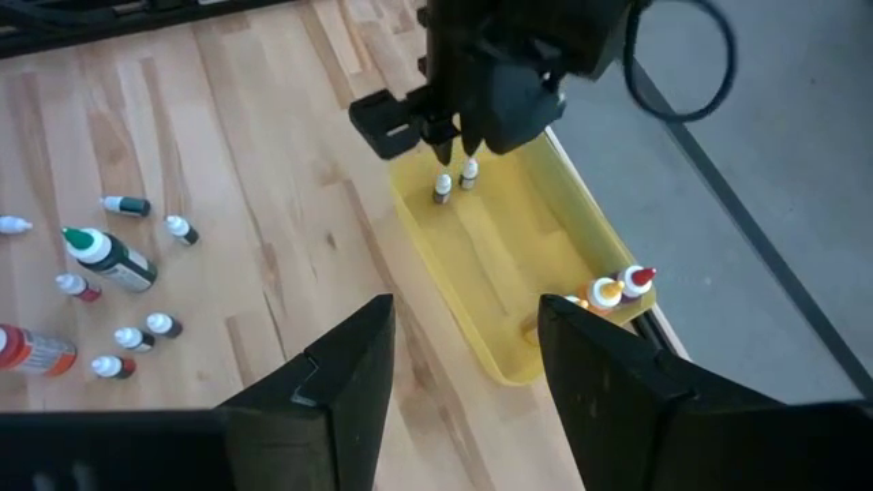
Seen in the photo, is the white cap @ (107, 363) positioned left or right of the translucent yellow tray @ (520, 240)?
left
down or up in the image to bring the gripper closer to the white cap @ (107, 363)?
down
Should the translucent yellow tray @ (520, 240) go down or up in the frame in order to reach the white cap @ (107, 363)?
down
